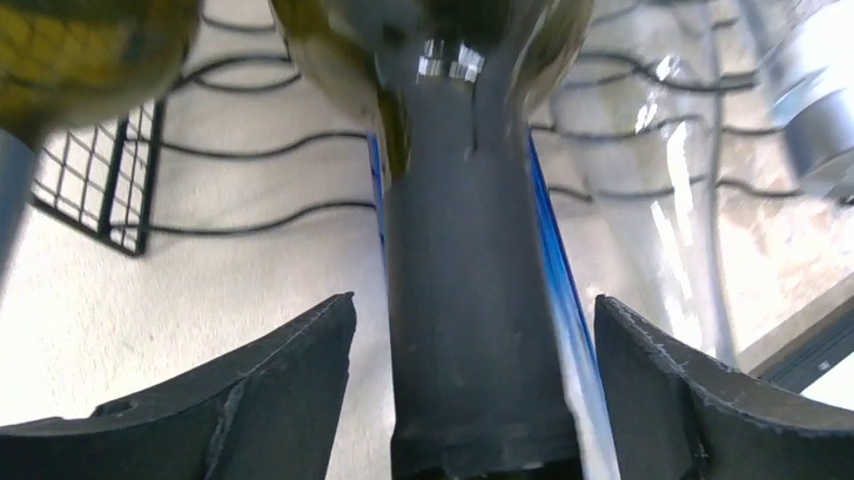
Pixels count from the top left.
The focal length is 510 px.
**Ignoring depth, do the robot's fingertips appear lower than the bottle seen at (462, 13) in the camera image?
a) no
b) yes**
b) yes

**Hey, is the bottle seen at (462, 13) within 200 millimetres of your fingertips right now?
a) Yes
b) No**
a) Yes

